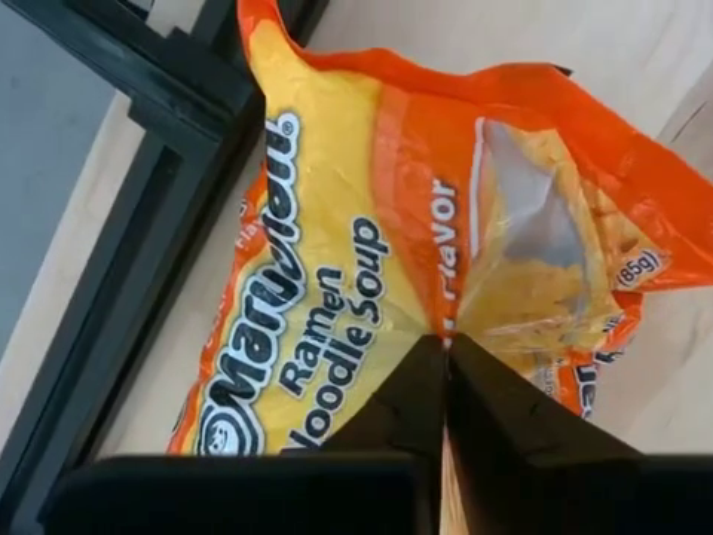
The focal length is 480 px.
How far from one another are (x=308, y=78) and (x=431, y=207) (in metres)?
0.034

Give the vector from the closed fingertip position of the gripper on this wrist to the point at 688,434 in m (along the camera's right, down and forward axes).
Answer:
(0.072, 0.027, 0.017)

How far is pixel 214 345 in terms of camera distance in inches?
4.48

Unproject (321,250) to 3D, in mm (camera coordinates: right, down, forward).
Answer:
(-7, -3, 99)

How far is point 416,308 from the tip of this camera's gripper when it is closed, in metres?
0.017

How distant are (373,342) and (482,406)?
0.035 meters

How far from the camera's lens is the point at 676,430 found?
0.125 metres

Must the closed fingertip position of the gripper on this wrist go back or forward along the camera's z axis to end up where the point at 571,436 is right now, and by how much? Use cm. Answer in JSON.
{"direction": "back", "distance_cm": 4.8}

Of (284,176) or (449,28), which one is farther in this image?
(449,28)

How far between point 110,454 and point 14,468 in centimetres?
2.6

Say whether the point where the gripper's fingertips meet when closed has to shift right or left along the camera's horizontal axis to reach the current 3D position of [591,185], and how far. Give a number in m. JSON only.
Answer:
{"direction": "right", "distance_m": 0.024}

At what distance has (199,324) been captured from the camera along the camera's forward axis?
0.153m

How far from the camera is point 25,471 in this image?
0.159 metres

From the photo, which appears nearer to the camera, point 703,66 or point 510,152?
point 510,152

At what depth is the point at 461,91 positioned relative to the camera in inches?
3.65

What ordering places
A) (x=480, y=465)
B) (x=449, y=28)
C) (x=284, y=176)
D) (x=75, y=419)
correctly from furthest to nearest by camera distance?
(x=75, y=419), (x=449, y=28), (x=284, y=176), (x=480, y=465)

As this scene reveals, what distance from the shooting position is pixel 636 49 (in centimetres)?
11.2

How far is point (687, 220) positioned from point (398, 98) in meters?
0.058

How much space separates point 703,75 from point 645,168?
0.162ft

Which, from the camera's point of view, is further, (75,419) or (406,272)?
(75,419)

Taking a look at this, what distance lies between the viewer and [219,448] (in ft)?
0.356

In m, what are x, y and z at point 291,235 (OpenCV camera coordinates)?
(-0.013, -0.006, 0.099)

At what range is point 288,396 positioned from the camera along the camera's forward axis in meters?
0.105

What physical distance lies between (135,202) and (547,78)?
0.340ft

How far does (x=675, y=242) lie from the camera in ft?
0.274

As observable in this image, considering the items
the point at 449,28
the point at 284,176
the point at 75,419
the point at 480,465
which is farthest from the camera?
the point at 75,419

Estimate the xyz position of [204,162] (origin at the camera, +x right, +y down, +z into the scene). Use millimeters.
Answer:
(-38, -26, 125)
